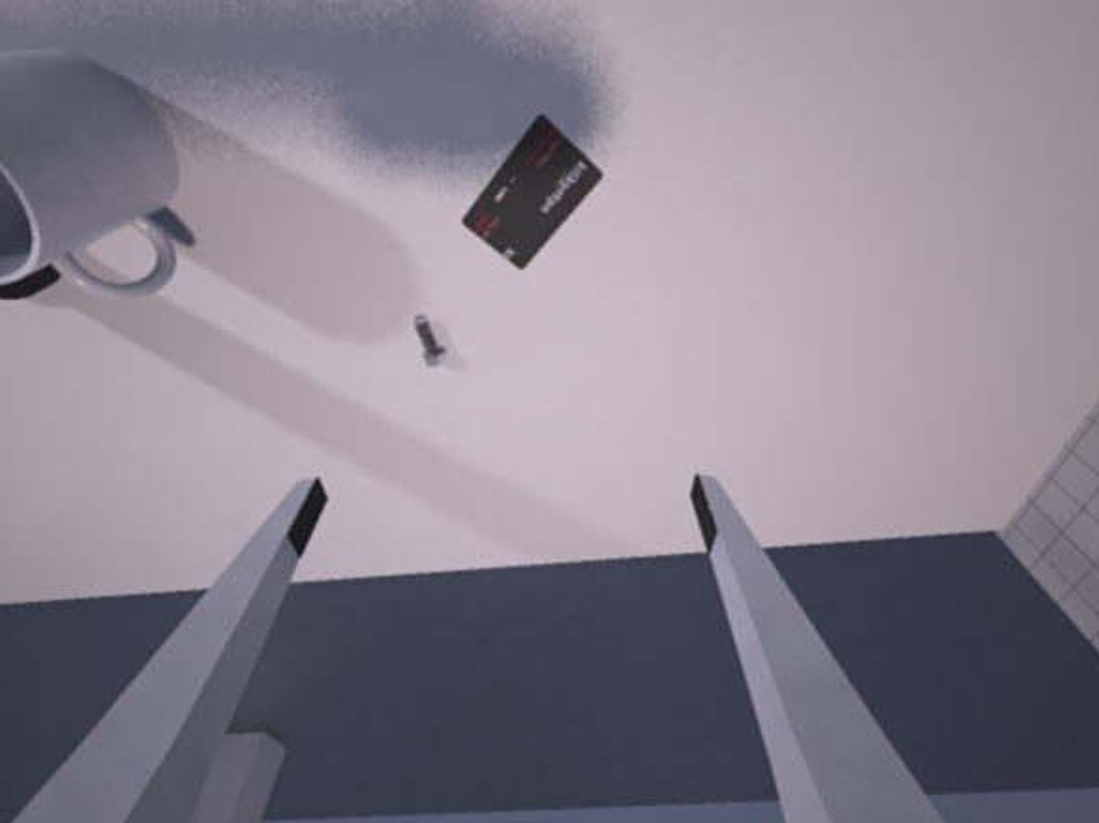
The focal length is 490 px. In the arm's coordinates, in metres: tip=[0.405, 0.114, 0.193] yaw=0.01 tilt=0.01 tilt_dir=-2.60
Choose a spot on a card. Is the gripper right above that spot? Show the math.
Card: pixel (531, 194)
Where the gripper would land: (532, 198)
Gap right in the picture ~ 0.000 m
Gap up in the picture ~ 0.003 m
Picture right, in the arm's axes = (cos(yaw), sin(yaw)) = (cos(0.01), sin(0.01)) = (1.000, 0.010)
Picture up, in the arm's axes = (-sin(yaw), cos(yaw)) = (-0.010, 1.000)
Move = gap right * picture right + gap up * picture up = 0.000 * (1.000, 0.010) + 0.003 * (-0.010, 1.000) = (0.000, 0.003) m
Goal = tip + move = (0.405, 0.114) + (0.000, 0.003) = (0.405, 0.117) m
Distance to move = sqrt(0.000**2 + 0.003**2) = 0.003 m
Lined up (within 0.02 m)? 0.003 < 0.02, so yes
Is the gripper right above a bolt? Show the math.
Bolt: pixel (428, 344)
Where the gripper would land: (532, 198)
Gap right in the picture ~ -0.083 m
Gap up in the picture ~ -0.105 m
Picture right, in the arm's axes = (cos(yaw), sin(yaw)) = (cos(0.01), sin(0.01)) = (1.000, 0.010)
Picture up, in the arm's axes = (-sin(yaw), cos(yaw)) = (-0.010, 1.000)
Move = gap right * picture right + gap up * picture up = -0.083 * (1.000, 0.010) + (-0.105) * (-0.010, 1.000) = (-0.082, -0.106) m
Goal = tip + move = (0.405, 0.114) + (-0.082, -0.106) = (0.323, 0.008) m
Distance to move = sqrt((-0.082)**2 + (-0.106)**2) = 0.134 m
Lined up (within 0.02 m)? 0.134 >= 0.02, so no
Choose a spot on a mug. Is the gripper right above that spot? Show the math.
Mug: pixel (59, 167)
Where the gripper would land: (532, 198)
Gap right in the picture ~ -0.223 m
Gap up in the picture ~ 0.037 m
Picture right, in the arm's axes = (cos(yaw), sin(yaw)) = (cos(0.01), sin(0.01)) = (1.000, 0.010)
Picture up, in the arm's axes = (-sin(yaw), cos(yaw)) = (-0.010, 1.000)
Move = gap right * picture right + gap up * picture up = -0.223 * (1.000, 0.010) + 0.037 * (-0.010, 1.000) = (-0.223, 0.035) m
Goal = tip + move = (0.405, 0.114) + (-0.223, 0.035) = (0.182, 0.149) m
Distance to move = sqrt((-0.223)**2 + 0.035**2) = 0.226 m
Lined up (within 0.02 m)? 0.226 >= 0.02, so no
